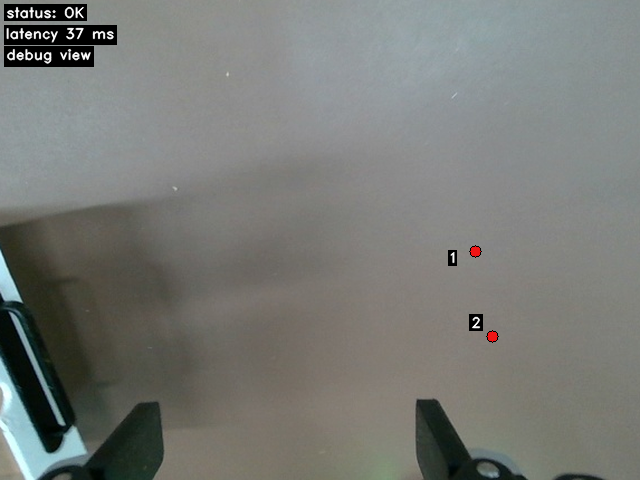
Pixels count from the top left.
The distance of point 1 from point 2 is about 12.3 cm.
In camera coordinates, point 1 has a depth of 53.3 cm.
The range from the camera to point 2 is 56.5 cm.
